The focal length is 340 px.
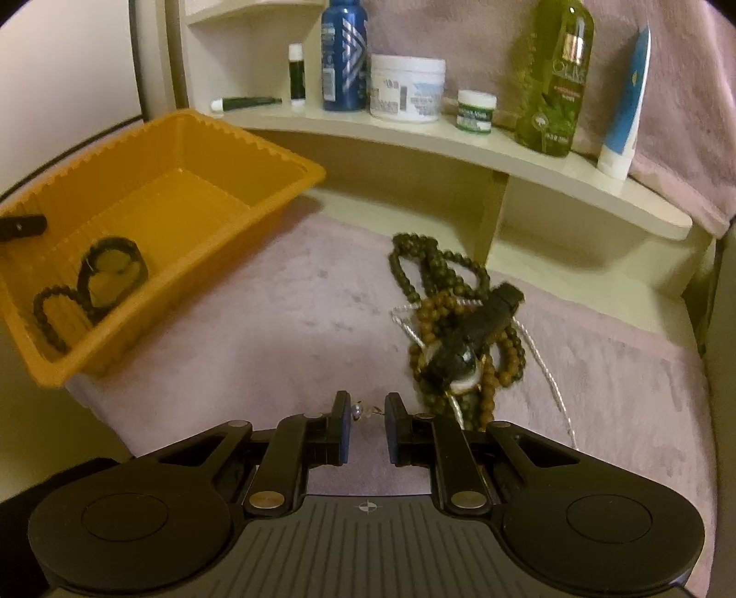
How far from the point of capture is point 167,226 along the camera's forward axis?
29.1 centimetres

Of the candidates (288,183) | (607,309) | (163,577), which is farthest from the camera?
(288,183)

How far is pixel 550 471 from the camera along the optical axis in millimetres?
61

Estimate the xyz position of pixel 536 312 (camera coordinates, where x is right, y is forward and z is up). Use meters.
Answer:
(0.128, 0.238, 0.005)

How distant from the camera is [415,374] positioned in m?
0.198

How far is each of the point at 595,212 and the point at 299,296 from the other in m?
0.288

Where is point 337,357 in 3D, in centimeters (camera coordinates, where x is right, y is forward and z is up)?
(-1.7, 20.8, -2.4)

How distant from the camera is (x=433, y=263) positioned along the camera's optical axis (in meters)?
0.246

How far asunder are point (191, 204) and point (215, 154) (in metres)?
0.061

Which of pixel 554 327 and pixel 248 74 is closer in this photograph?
pixel 554 327

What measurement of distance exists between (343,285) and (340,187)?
0.605 ft

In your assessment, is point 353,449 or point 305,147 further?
point 305,147

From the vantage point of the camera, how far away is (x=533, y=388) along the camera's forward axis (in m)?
0.192

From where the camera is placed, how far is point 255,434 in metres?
0.084

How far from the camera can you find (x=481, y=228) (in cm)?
26.5

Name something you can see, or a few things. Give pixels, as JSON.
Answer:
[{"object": "thin silver chain", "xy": [547, 374]}]

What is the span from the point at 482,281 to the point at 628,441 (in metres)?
0.159

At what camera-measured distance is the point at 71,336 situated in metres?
0.196
